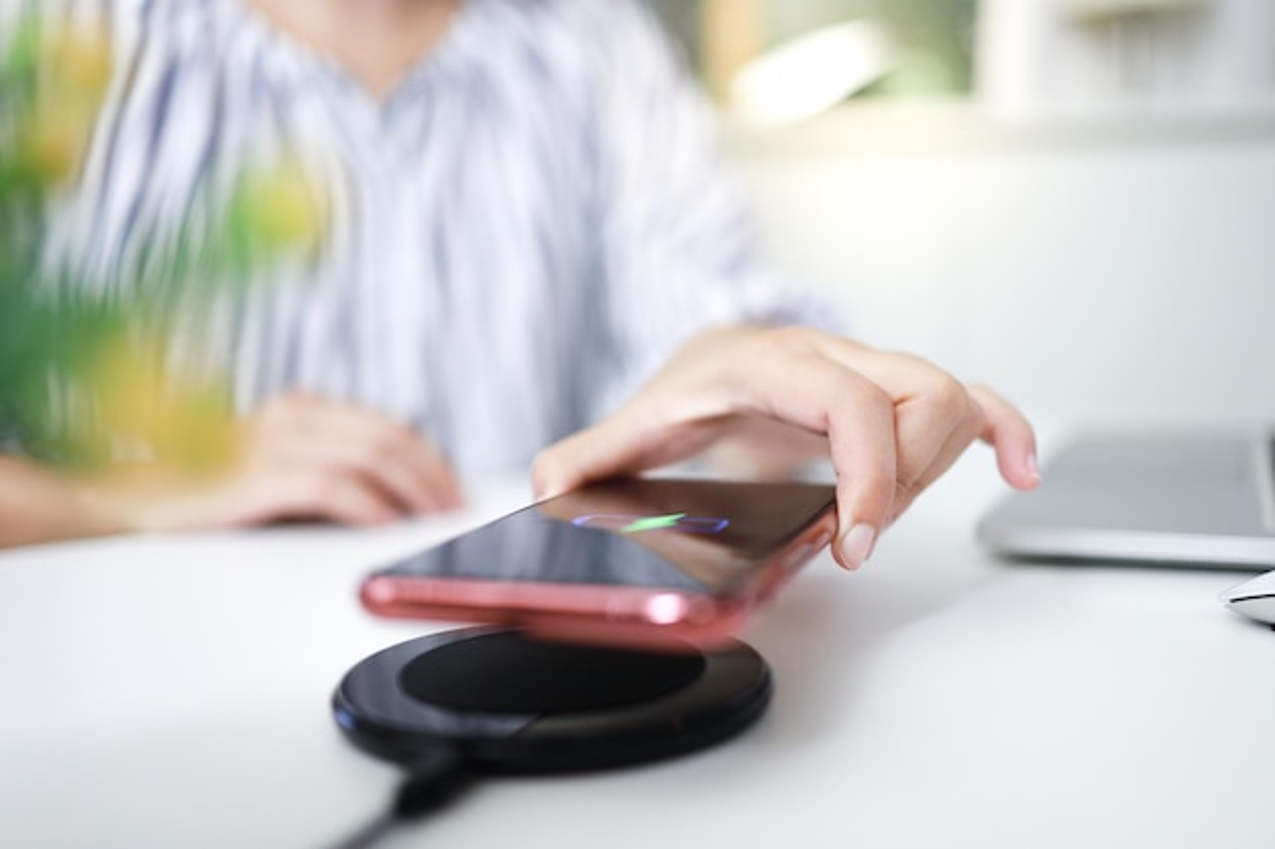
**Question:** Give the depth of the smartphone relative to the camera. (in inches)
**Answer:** 16.6 inches

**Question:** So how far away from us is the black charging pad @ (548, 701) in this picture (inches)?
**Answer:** 16.3 inches

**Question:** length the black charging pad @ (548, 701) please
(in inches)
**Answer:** 3.8 inches

